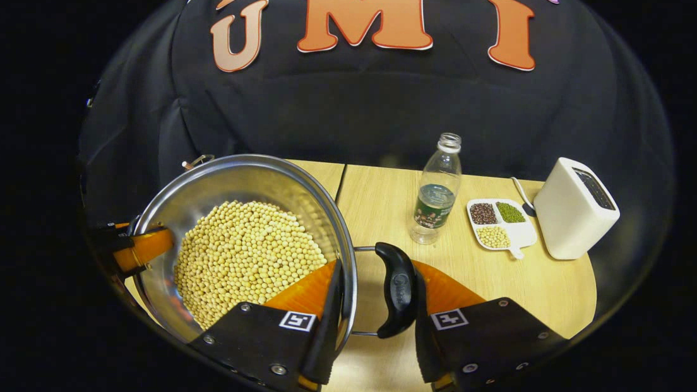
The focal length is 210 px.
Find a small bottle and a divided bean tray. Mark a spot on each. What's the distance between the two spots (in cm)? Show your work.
Small bottle: at (440, 175), depth ≈ 26.2 cm
Divided bean tray: at (522, 233), depth ≈ 35.2 cm
Offset across the image ≈ 27.5 cm
Depth offset = 35.2 − 26.2 = 9.0 cm
Straight-line distance = √(offset across the image² + depth offset²) = √(27.5² + 9.0²) = 28.9 cm
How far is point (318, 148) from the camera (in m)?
0.68
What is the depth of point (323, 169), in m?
0.60
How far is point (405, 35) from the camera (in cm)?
37.8
